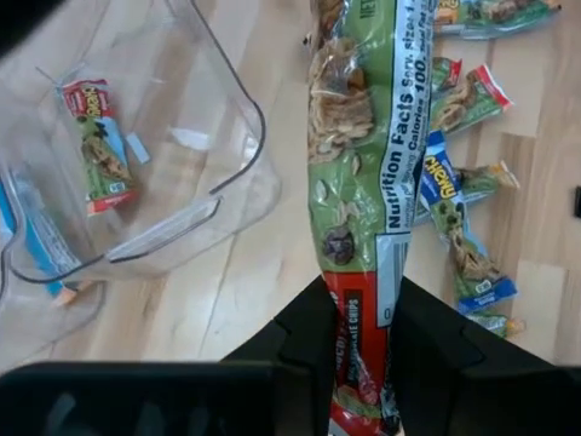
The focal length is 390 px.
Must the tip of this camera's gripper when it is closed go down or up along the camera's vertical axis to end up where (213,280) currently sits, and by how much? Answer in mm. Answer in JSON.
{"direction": "down", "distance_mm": 29}

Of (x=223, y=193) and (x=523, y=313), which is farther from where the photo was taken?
(x=223, y=193)

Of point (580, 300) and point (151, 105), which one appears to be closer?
point (580, 300)

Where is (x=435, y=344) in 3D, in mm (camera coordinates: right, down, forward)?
(24, 21, 63)

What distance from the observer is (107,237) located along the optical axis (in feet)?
1.13

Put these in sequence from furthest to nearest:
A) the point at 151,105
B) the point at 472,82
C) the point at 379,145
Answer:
the point at 151,105, the point at 472,82, the point at 379,145

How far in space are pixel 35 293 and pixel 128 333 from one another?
0.09m

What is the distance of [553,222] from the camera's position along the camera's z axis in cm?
28.1

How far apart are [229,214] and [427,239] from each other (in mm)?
160

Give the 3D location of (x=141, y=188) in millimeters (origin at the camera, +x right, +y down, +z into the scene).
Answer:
(-128, -25, 351)

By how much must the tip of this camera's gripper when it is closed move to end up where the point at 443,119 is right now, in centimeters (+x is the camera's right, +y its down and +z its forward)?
(9.8, -9.7, 18.6)

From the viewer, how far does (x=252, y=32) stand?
14.73 inches

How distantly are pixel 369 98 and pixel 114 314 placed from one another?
310 millimetres

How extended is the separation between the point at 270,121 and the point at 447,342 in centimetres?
30.4

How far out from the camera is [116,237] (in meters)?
0.34

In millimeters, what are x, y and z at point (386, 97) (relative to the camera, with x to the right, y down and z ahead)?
(19, -23, 74)

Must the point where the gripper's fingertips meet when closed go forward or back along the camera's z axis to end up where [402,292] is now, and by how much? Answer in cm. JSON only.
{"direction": "back", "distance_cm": 2.2}

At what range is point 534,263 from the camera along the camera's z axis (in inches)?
10.86

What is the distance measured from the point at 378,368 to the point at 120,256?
301mm

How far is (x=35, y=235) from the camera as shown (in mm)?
323

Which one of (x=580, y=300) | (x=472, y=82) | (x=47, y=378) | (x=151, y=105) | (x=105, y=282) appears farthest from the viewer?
(x=151, y=105)

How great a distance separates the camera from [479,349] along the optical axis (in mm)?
61

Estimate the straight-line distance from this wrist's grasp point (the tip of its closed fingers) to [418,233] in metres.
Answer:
0.20

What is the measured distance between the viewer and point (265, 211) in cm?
32.4

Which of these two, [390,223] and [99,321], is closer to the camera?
[390,223]

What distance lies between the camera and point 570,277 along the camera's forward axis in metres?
0.27

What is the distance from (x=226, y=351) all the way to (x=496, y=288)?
7.99 inches
